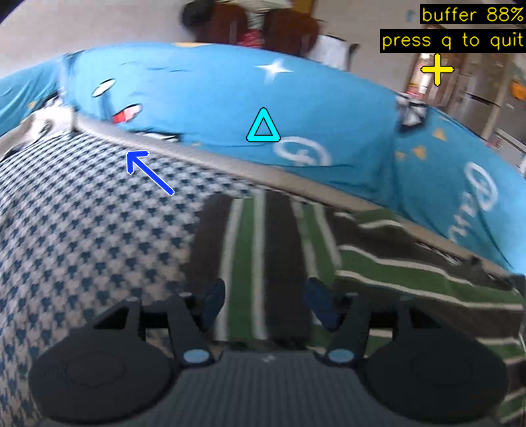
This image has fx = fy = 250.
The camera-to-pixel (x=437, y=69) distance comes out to 112.6 inches.
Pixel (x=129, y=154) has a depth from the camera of 12.8 inches.
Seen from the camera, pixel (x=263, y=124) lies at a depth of 13.0 inches.
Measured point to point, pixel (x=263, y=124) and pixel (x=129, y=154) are 8.3 inches apart.
